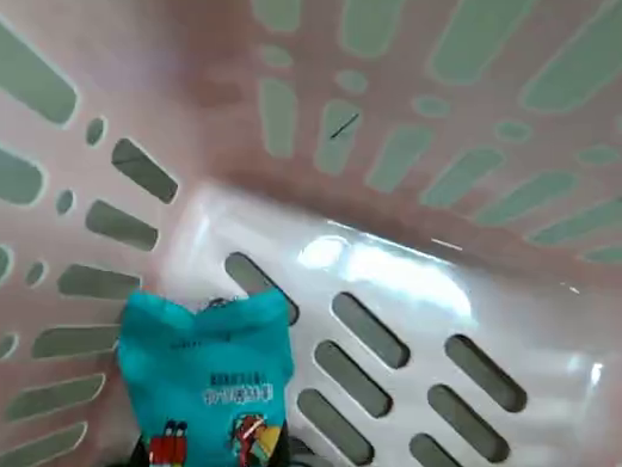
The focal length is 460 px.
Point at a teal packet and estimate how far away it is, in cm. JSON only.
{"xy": [205, 373], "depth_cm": 11.2}
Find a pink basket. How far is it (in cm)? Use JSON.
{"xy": [81, 141], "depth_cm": 9.2}
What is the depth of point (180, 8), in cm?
8.4
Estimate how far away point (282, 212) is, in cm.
16.5
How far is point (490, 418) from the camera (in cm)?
15.7
